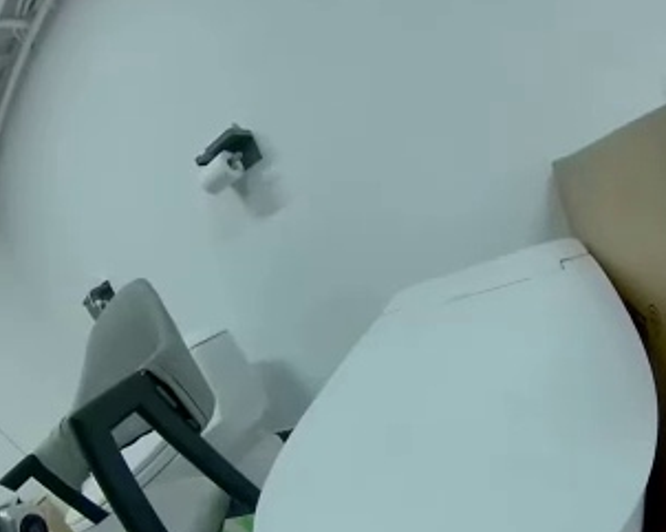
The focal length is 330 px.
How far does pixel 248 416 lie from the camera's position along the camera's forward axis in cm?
101.4

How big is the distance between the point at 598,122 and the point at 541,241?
0.322 meters

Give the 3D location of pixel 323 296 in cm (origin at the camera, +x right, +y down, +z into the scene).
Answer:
(-3.3, 9.7, 109.1)

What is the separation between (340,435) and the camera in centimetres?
30.2

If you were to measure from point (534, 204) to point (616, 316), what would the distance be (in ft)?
1.911

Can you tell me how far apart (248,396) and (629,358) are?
1.072 meters

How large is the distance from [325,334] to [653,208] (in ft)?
3.285

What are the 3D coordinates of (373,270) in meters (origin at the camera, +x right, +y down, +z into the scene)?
(0.117, 0.011, 0.989)

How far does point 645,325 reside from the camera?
10.27 inches

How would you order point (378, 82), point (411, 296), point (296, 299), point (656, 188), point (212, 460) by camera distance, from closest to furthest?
1. point (656, 188)
2. point (212, 460)
3. point (411, 296)
4. point (378, 82)
5. point (296, 299)

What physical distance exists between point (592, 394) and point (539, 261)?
384 mm

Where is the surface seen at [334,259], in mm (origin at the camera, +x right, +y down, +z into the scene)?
(3, -21, 1041)

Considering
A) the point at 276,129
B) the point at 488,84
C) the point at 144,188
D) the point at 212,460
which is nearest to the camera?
the point at 212,460

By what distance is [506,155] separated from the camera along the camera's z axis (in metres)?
0.765

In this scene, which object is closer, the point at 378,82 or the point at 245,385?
the point at 378,82

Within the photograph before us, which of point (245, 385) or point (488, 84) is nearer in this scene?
point (488, 84)

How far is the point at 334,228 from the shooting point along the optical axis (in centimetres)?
101.9

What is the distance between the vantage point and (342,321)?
3.537ft

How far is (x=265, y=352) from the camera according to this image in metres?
1.269

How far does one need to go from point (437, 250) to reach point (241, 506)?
0.757 meters

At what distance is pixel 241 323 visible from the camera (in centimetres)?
128.3

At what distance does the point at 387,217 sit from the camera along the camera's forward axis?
939 millimetres
